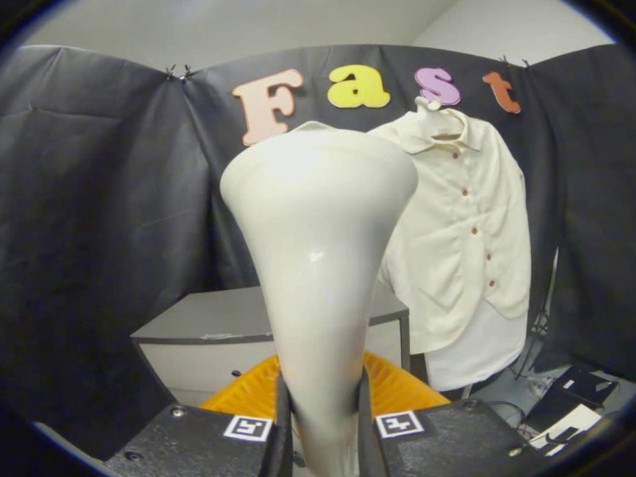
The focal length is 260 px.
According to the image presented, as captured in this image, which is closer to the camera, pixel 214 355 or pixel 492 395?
pixel 214 355

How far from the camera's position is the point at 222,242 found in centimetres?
83.4

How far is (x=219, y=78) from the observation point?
30.38 inches

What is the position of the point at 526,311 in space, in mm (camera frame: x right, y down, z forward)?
(544, 219, 494)

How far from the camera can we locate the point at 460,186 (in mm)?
513

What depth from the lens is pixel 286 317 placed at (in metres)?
0.099

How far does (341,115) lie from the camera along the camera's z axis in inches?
31.50

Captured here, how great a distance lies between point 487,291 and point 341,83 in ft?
2.931

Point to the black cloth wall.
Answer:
(73, 223)

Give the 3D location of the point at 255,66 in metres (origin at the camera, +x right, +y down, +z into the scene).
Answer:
(-0.249, -0.758, 0.771)

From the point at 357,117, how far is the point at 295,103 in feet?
0.720

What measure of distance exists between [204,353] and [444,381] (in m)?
0.531

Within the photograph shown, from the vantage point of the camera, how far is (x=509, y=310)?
49.6cm

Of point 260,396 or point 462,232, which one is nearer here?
point 260,396

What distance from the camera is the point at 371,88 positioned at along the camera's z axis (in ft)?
2.592

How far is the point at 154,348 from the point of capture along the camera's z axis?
14.03 inches

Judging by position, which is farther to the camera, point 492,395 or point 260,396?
point 492,395

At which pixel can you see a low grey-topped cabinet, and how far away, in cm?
[200,326], 40.3 cm

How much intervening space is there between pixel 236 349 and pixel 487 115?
1223 mm

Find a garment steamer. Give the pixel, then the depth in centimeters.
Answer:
[318,263], 9.6 centimeters
